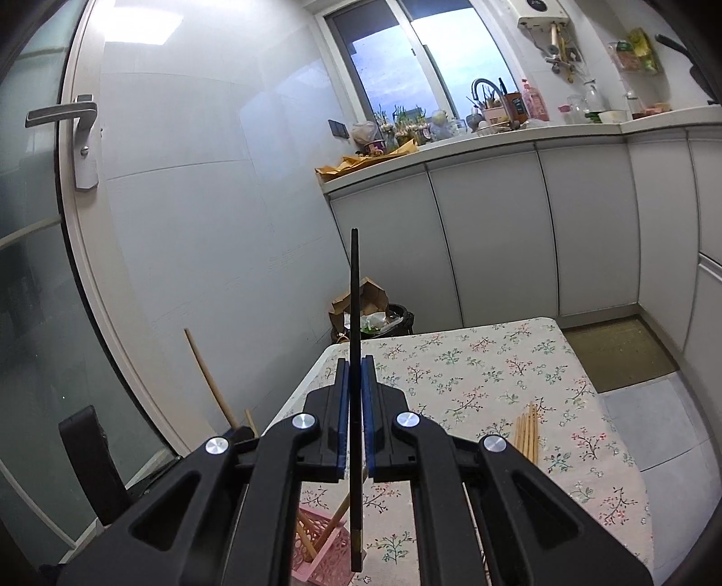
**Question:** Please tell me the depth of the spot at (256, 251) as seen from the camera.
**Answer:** ~70.6 centimeters.

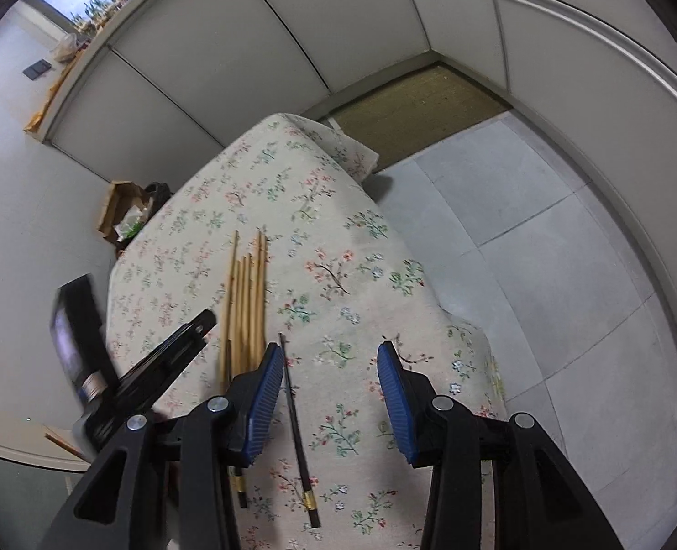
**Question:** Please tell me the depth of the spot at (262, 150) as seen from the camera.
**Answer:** ~40.7 centimeters.

